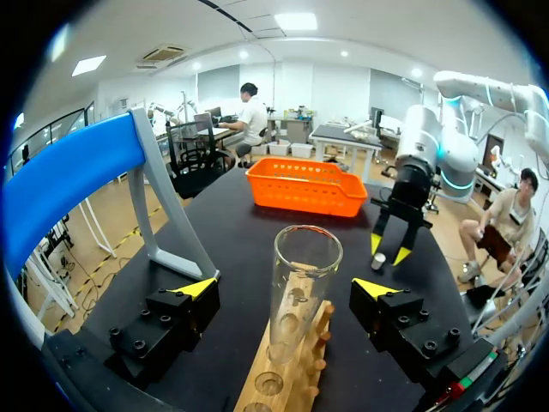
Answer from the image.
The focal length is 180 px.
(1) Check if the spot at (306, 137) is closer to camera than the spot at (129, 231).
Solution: no
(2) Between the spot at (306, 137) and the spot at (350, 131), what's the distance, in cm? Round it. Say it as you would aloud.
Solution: one hundred eighty-eight centimetres
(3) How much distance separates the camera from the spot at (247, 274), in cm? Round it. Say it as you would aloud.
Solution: twenty-nine centimetres
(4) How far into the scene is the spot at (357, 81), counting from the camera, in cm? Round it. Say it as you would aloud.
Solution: three hundred sixty-three centimetres
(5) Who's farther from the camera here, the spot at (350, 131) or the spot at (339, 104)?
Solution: the spot at (339, 104)
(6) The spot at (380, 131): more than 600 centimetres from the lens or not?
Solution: no
